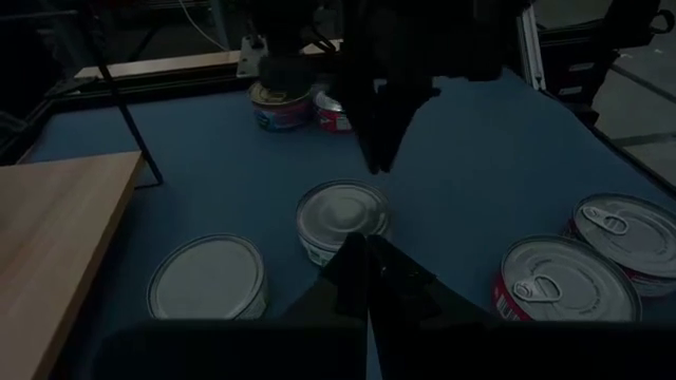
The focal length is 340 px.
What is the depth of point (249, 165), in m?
0.405
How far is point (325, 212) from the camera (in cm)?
29.2
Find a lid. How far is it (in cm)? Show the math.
Position in the image: (207, 279)
Edges: (153, 276), (263, 276)
Span in pixels = 263 - 153 = 110 px
True span ≈ 8.3 cm
Depth = focal length * true span / span in pixels = 340 * 8.3 / 110 = 25.7 cm
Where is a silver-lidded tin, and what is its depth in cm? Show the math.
Position in the image: (343, 207)
Edges: (299, 236), (383, 194)
Span in pixels = sqrt((383 - 299)^2 + (236 - 194)^2) = 94 px
True span ≈ 8.2 cm
Depth = focal length * true span / span in pixels = 340 * 8.2 / 94 = 29.7 cm
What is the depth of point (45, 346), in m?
0.210
